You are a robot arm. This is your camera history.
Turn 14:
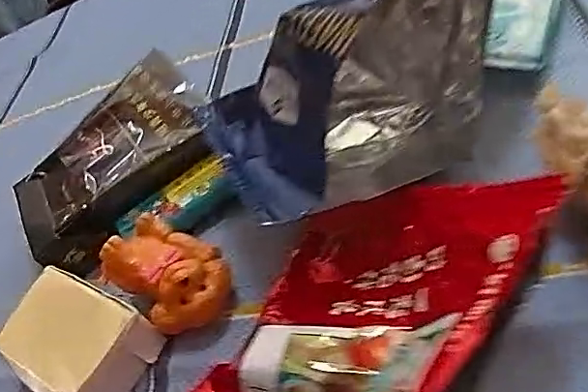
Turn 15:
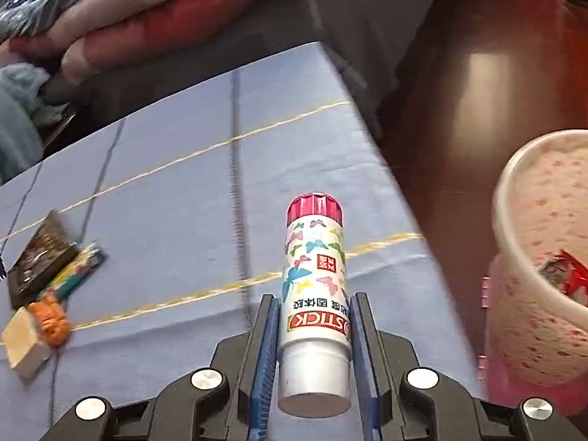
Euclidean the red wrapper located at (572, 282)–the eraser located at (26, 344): 23.4 inches
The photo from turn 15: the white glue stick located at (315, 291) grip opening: 0.8 inches
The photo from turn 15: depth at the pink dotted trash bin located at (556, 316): 9.5 inches
